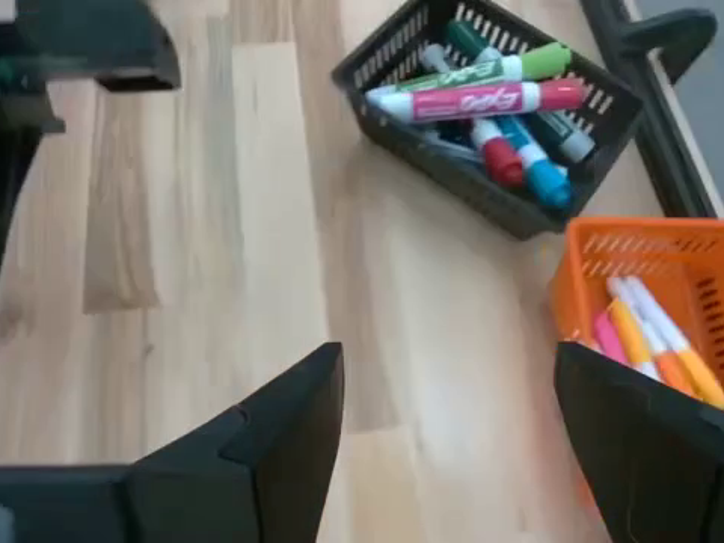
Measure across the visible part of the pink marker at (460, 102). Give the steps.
Physical span ≈ 11.6 cm
Opposite edges: (383, 109), (584, 93)
Span in pixels = √((584 − 383)² + (109 − 93)²) = 202 px
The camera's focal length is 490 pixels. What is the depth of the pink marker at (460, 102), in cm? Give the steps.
Depth = focal length × physical span / span in pixels = 490 × 11.6 / 202 = 28.1 cm
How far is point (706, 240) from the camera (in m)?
0.265
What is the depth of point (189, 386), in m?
0.257
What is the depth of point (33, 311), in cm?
26.4
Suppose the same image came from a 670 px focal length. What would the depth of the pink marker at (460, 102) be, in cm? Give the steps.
Depth = focal length × physical span / span in pixels = 670 × 11.6 / 202 = 38.5 cm
